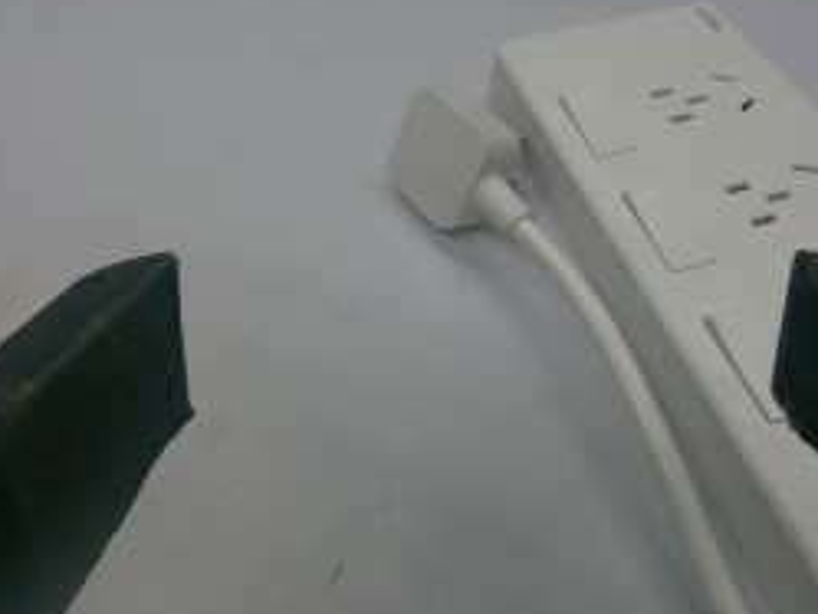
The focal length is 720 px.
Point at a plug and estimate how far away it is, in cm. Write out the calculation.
Pixel: (451, 155)
Edges: (415, 205), (485, 105)
Apparent span = sqrt((485 - 415)^2 + (205 - 105)^2) = 122 px
Actual span: about 3.8 cm
Depth = focal length * actual span / apparent span = 720 * 3.8 / 122 = 22.4 cm
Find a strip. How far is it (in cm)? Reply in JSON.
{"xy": [734, 208], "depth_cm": 20.0}
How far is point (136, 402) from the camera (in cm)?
8.1
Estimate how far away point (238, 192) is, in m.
0.241
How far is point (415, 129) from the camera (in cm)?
22.3
